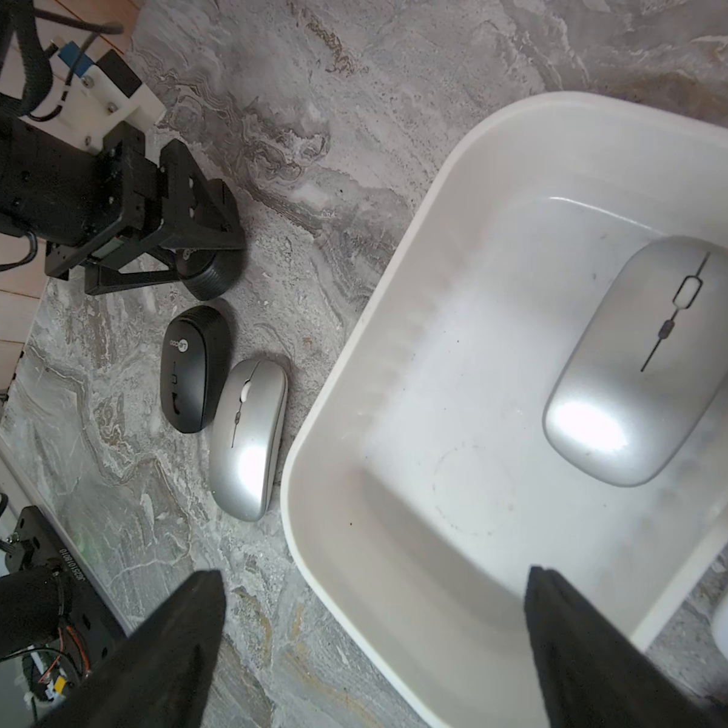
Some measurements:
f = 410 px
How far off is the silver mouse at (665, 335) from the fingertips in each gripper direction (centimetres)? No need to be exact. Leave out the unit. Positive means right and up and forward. (13, 1, 11)
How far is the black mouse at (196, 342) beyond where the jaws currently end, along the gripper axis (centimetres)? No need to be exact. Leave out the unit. 22
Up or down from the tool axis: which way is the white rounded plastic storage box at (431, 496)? down
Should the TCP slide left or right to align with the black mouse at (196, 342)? left
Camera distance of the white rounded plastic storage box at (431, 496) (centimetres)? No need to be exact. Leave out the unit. 25
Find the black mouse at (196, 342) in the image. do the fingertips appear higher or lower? lower
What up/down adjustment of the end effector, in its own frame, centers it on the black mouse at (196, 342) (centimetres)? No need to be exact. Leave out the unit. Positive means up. -4
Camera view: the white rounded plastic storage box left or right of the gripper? right
